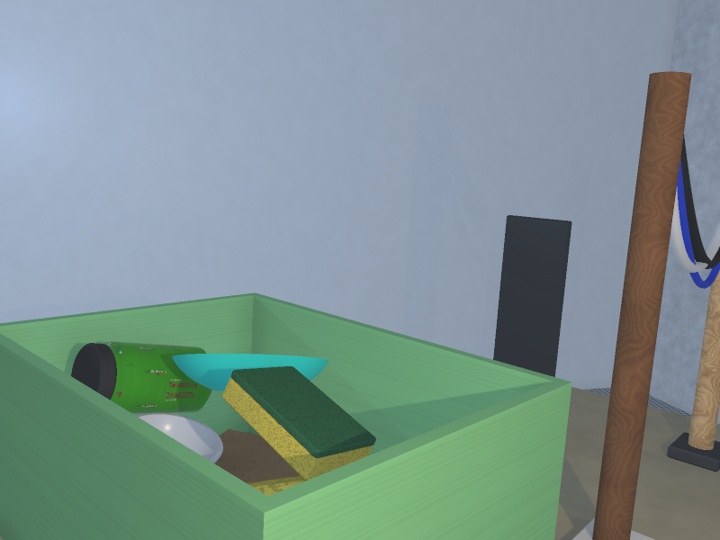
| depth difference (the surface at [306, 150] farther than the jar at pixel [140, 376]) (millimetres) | 2236 |
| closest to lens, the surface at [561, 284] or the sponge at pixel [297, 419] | sponge at pixel [297, 419] |
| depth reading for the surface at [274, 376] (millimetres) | 496 |
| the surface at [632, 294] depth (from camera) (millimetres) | 529 |
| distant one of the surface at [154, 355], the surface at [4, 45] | surface at [4, 45] |
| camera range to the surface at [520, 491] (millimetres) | 473 |
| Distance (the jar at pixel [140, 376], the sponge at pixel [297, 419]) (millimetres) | 196 |
